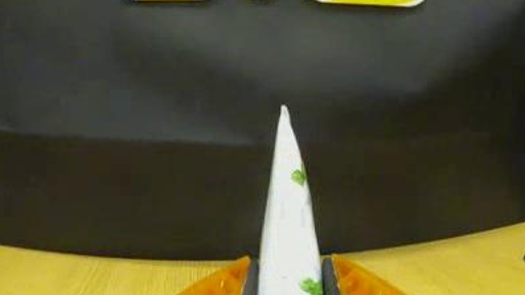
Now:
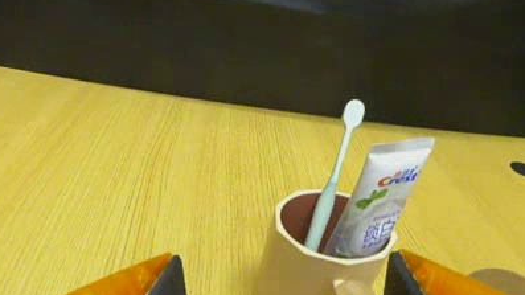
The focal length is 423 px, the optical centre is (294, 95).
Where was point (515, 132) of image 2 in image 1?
[518, 220]
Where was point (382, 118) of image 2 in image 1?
[354, 247]
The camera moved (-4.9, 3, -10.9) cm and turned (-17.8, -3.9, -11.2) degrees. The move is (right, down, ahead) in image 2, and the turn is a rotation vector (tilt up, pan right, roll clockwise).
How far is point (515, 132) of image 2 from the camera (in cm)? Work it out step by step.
Match in image 1: (518, 220)
Lens distortion: too large to triangulate
Depth: about 69.0 cm
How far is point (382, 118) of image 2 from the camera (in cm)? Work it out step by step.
Match in image 1: (354, 247)
Lens distortion: too large to triangulate
Depth: about 63.7 cm
